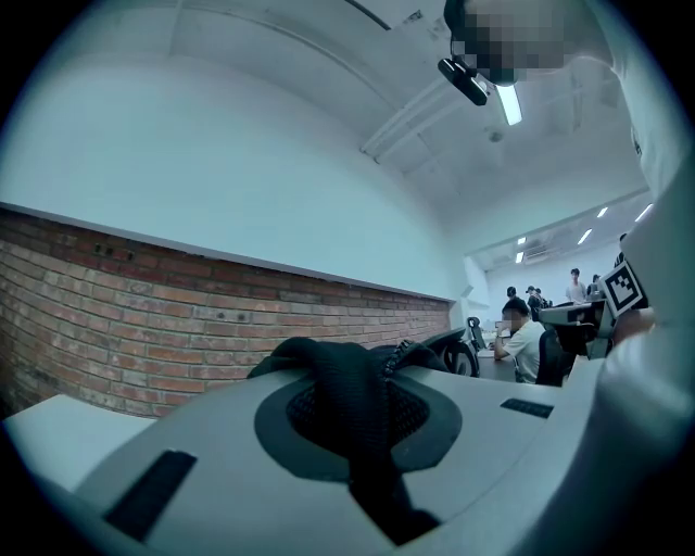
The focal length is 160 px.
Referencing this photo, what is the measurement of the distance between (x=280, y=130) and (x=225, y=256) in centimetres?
88.2

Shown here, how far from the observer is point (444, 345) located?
32.8 centimetres

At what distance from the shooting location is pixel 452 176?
2.01 meters

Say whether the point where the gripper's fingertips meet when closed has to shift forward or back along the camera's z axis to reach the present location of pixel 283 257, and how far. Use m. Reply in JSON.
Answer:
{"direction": "forward", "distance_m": 0.585}

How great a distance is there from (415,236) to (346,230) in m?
0.97

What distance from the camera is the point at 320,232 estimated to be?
853mm

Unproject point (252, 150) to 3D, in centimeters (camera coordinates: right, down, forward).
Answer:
(-50.4, -66.9, 66.2)

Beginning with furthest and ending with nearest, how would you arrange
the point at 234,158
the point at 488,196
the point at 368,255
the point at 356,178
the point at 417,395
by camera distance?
the point at 488,196 > the point at 356,178 > the point at 368,255 > the point at 234,158 > the point at 417,395

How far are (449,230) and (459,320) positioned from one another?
141.3 centimetres

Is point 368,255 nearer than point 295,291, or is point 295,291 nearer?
point 295,291

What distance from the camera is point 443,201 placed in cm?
243.0

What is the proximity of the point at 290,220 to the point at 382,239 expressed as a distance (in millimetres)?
712

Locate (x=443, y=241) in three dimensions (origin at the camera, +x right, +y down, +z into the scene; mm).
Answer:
(1477, -557, 2313)

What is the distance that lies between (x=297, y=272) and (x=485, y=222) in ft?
8.88

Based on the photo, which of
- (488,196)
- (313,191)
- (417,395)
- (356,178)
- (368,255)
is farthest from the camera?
(488,196)

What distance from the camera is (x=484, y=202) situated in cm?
196.4

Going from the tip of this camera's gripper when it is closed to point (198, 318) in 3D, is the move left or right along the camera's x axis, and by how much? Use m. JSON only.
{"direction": "left", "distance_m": 0.594}

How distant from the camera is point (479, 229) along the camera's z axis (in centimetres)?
202.5

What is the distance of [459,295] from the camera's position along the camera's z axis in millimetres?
2077

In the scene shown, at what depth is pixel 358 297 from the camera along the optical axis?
42.10 inches

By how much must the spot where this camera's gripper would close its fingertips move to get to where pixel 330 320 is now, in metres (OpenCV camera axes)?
(-0.107, 0.189, 0.783)

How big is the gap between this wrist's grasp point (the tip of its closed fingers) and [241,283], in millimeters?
712

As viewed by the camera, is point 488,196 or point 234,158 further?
point 488,196

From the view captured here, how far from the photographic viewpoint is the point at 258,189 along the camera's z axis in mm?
666

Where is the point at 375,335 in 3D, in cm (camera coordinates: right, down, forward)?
(18.4, 39.7, 108.4)

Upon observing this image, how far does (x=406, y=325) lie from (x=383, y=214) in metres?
0.97

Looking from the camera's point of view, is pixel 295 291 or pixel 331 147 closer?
pixel 295 291
